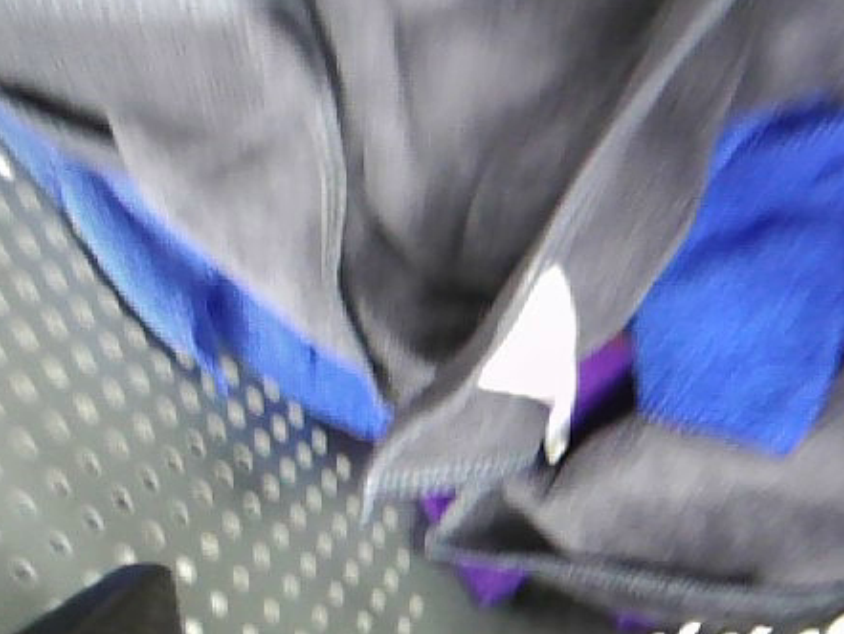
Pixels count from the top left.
Q: Of the two objects the white label at <536, 338> and the towel at <481, 115>, which is at the greater distance from the gripper's fingertips?
1: the white label
2: the towel
A: 2
Q: Toward which side edge of the image should the basket at <81, 403> be moved to line up with the gripper?
1: right
2: left
A: 1
Q: On the screen, which way vertically is the towel at <481, 115> from the basket at <81, 403>? Up or down?
1: down
2: up
A: 2
